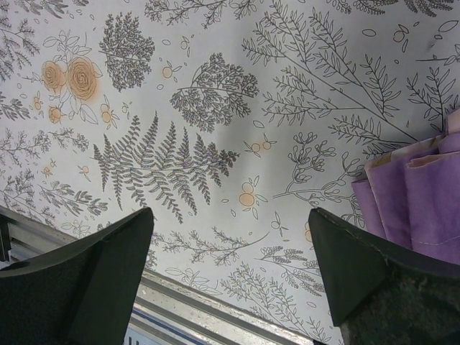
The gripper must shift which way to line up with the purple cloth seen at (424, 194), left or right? Right
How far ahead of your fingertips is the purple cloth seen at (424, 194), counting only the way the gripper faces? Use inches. 0.4 inches
